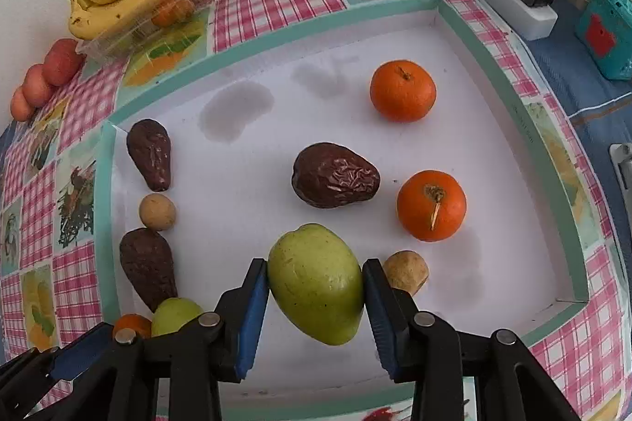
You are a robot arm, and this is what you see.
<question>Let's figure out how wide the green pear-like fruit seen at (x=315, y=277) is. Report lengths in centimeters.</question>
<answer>3.7</answer>
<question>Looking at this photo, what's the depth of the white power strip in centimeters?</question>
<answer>16.8</answer>
